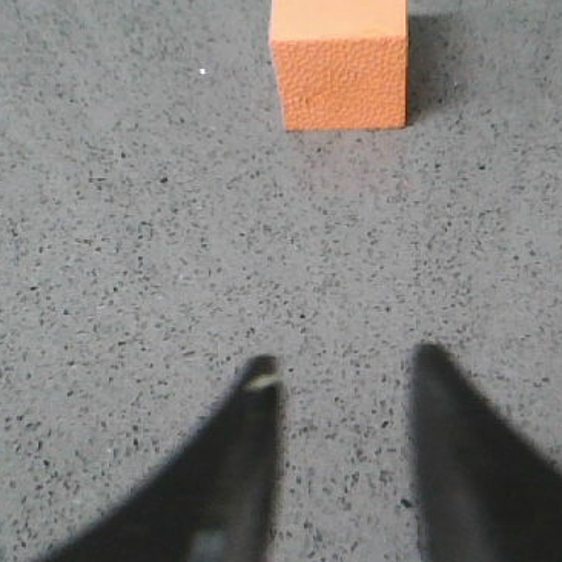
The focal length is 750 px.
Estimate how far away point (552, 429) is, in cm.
28.0
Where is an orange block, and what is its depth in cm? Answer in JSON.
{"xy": [338, 40], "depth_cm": 32.0}
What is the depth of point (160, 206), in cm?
34.5
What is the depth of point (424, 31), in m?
0.403
